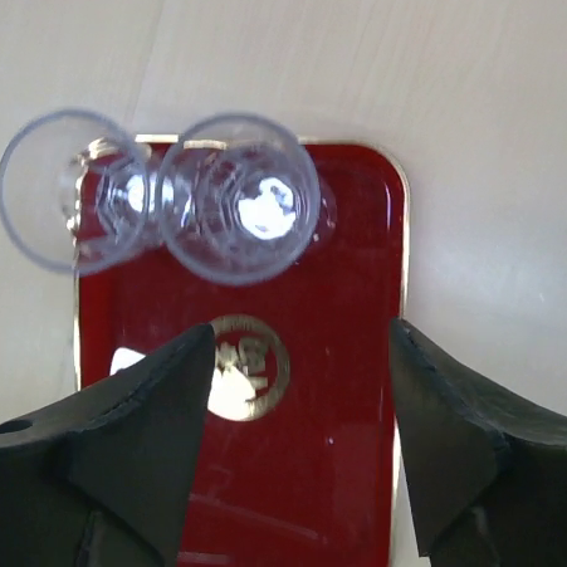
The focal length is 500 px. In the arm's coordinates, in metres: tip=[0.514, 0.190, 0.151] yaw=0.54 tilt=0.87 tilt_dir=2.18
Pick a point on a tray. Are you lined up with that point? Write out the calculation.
Tray: pixel (328, 492)
Where the gripper would land if lowered straight down: (325, 304)
Error right in the image ≈ 0.000 m
Error up in the image ≈ -0.100 m
Image right, in the arm's axes = (cos(yaw), sin(yaw)) = (cos(0.54), sin(0.54)) = (0.858, 0.514)
Image up, in the arm's axes = (-sin(yaw), cos(yaw)) = (-0.514, 0.858)
Move = error right × image right + error up × image up = 0.000 × (0.858, 0.514) + (-0.100) × (-0.514, 0.858) = (0.051, -0.086) m
Target = tip + move = (0.514, 0.190) + (0.051, -0.086) = (0.565, 0.104) m
Length of the move = √(0.051² + (-0.086)²) = 0.100 m
Lined up (within 0.02 m)? 0.100 ≥ 0.02, so no
